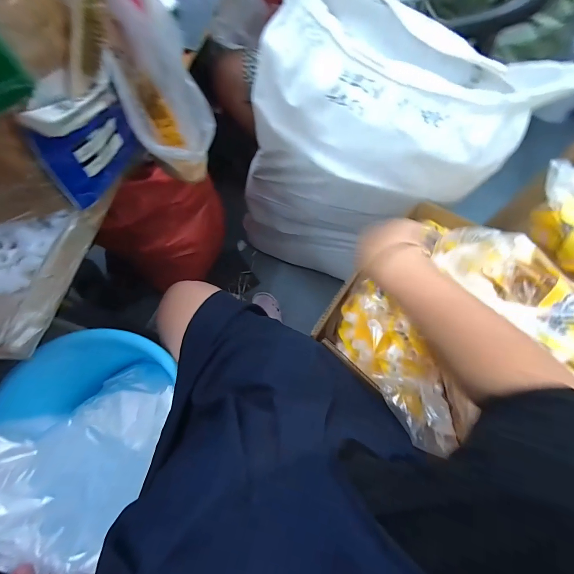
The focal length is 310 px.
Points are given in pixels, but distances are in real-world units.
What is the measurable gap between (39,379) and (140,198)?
428mm

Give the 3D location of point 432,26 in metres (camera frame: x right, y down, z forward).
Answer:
(0.257, -0.460, 0.545)

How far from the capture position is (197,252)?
1016 millimetres

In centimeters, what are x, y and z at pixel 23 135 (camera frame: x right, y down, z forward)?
(-26.8, -15.4, 31.4)

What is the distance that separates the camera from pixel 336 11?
0.577 meters

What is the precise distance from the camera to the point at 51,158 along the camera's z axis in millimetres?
348

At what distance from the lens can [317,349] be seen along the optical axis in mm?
510

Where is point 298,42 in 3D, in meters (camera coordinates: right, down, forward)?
(0.020, -0.433, 0.546)

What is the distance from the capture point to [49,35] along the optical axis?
31.0cm

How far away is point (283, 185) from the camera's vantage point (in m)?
0.795

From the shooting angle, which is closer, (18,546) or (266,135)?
(18,546)

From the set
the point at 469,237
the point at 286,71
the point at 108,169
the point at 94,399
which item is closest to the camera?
the point at 108,169

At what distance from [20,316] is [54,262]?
0.078 m

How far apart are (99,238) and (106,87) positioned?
0.802m

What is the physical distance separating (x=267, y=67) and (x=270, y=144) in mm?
150

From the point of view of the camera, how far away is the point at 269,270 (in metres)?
1.174

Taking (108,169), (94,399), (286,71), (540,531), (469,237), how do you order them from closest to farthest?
(540,531), (108,169), (469,237), (286,71), (94,399)

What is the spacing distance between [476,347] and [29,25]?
0.539 metres

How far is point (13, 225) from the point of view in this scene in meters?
0.407

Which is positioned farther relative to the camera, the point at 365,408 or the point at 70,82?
the point at 365,408

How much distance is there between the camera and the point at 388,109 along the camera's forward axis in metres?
0.541

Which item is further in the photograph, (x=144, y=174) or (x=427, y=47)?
(x=144, y=174)

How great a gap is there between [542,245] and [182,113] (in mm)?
678
